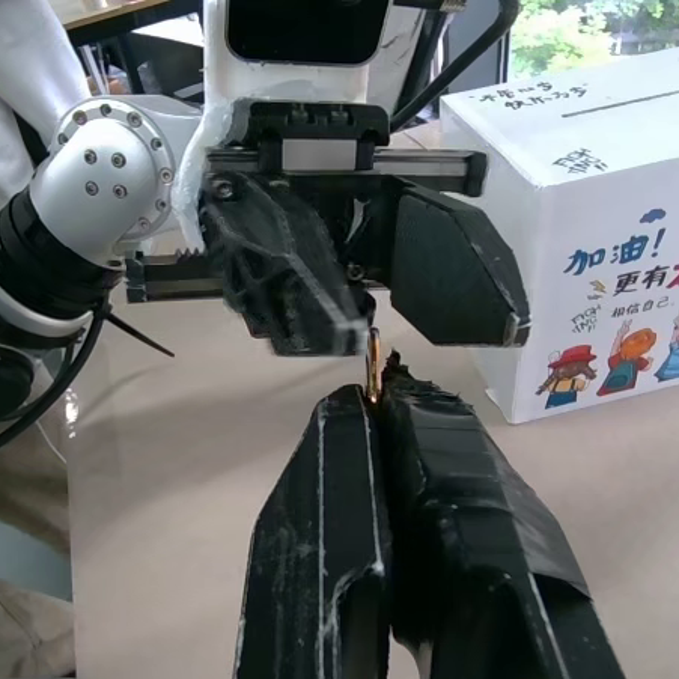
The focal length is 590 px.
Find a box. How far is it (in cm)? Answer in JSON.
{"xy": [642, 194], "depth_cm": 29.5}
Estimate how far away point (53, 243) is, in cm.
26.6
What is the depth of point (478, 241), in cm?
12.3
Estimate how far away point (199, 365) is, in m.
0.414
